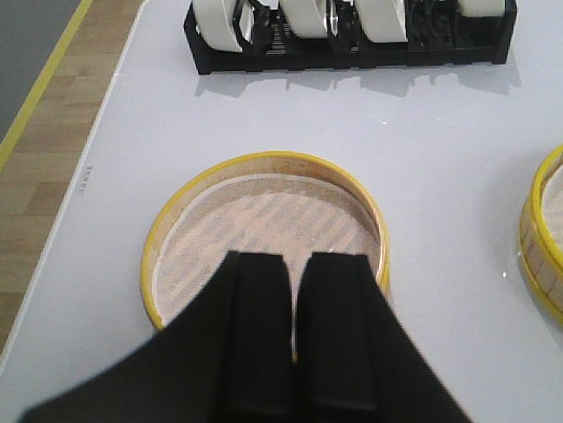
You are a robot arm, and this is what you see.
Of pixel (454,272) and pixel (199,385), the camera is farther from pixel (454,272).
From the viewpoint of this photo, pixel (134,321) is 0.525m away.
Pixel (434,191) lies at roughly 0.558m from the camera.
Straight-line distance, pixel (338,1) to pixel (454,272): 0.417m.
